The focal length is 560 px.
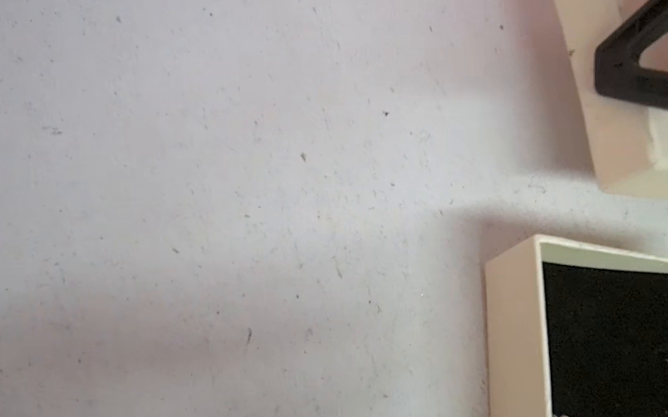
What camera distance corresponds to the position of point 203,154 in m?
0.180

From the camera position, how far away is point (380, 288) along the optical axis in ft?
0.592

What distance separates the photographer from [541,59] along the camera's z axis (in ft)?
0.765

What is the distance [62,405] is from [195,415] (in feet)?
0.107

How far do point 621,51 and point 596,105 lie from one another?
0.065 ft

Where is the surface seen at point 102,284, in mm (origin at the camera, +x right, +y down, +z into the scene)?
(-62, 20, 160)

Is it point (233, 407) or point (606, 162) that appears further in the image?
point (606, 162)

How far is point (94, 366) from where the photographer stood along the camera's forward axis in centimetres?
15.3

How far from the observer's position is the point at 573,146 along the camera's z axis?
0.731 ft

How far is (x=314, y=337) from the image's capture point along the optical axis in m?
0.170

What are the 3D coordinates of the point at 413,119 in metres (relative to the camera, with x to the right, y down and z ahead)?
(0.030, -0.030, 0.206)

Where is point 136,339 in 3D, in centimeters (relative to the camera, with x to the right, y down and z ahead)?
(-5.3, 3.4, 15.7)

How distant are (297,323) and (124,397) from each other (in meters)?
0.050

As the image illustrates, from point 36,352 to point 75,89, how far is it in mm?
72

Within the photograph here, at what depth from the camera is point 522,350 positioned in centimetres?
16.7

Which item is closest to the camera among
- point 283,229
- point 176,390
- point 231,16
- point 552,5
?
point 176,390

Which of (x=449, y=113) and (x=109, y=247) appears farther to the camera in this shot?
(x=449, y=113)

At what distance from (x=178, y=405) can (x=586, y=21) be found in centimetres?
18.2

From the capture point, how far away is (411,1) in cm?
22.4

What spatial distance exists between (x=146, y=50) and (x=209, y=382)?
98 mm

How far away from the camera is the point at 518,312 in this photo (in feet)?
0.562

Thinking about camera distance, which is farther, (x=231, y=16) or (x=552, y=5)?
(x=552, y=5)

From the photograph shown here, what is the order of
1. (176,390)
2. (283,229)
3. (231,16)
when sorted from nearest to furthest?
1. (176,390)
2. (283,229)
3. (231,16)
